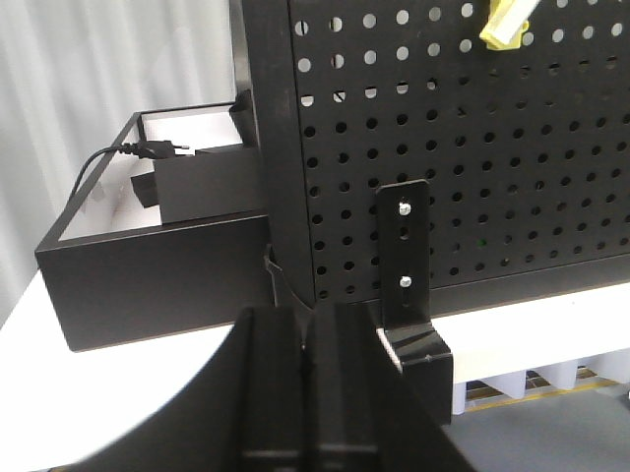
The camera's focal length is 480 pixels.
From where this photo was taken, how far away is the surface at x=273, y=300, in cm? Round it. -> approximately 31 centimetres
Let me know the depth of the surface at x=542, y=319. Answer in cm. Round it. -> approximately 30 centimetres
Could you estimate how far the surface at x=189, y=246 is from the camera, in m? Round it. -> approximately 0.29 metres
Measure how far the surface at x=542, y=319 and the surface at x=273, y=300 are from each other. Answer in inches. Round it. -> approximately 7 inches
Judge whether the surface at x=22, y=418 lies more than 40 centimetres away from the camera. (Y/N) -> N
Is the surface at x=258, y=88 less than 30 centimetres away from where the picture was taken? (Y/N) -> Y
